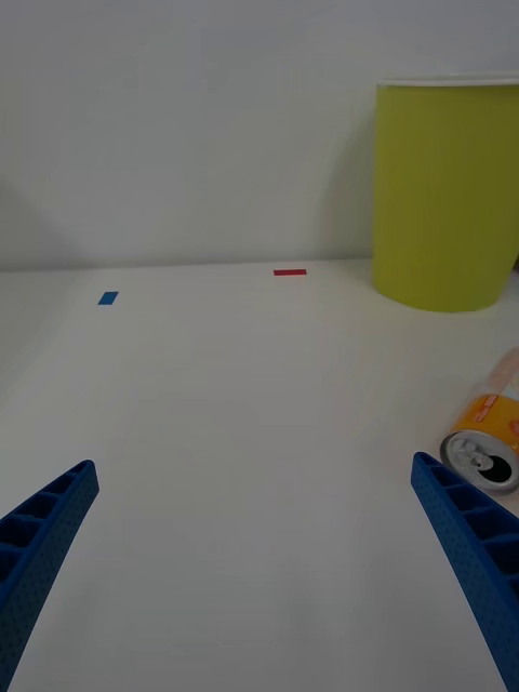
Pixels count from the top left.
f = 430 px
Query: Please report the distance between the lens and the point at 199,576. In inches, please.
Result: 9.6 in.
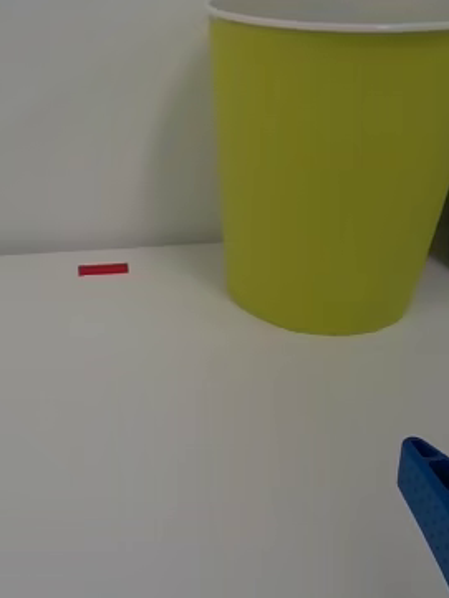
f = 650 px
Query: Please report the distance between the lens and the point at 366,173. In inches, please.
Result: 17.1 in.
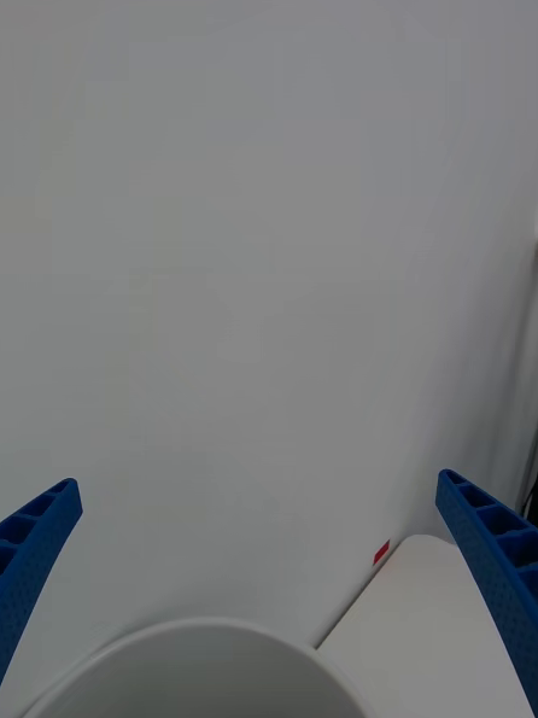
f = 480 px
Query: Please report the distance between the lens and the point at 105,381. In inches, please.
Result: 9.2 in.
